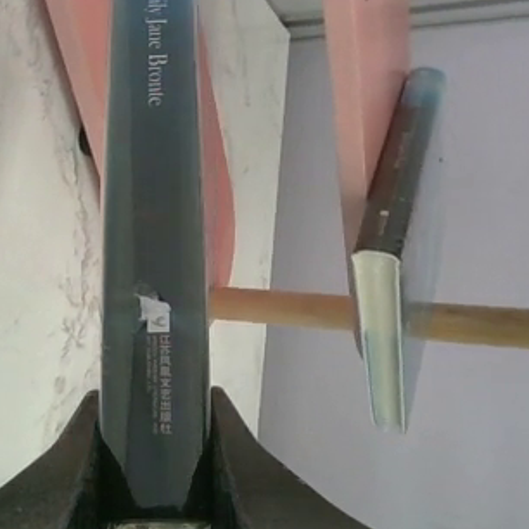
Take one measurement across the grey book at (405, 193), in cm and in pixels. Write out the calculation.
Physical size ≈ 23.9 cm
Opposite edges: (371, 405), (427, 67)
Size in pixels = √((427 − 371)² + (405 − 67)²) = 343 px
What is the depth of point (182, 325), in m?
0.117
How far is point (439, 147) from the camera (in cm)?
44.7
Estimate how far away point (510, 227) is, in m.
0.776
